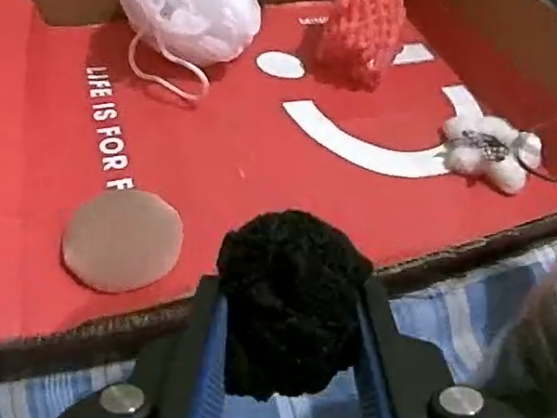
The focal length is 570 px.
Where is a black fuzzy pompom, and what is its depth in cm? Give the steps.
Location: (293, 311)
Edges: (290, 210), (303, 395)
Apparent span = √((303 − 290)² + (395 − 210)²) = 185 px
Real span ≈ 3.8 cm
Distance from the camera = focal length × real span / apparent span = 570 × 3.8 / 185 = 11.7 cm
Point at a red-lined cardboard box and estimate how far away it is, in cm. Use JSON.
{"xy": [29, 156], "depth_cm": 26.6}
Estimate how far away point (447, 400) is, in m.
0.077
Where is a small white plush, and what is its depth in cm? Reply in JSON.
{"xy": [488, 151], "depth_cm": 31.1}
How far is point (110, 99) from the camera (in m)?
0.324
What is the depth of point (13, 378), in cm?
18.4
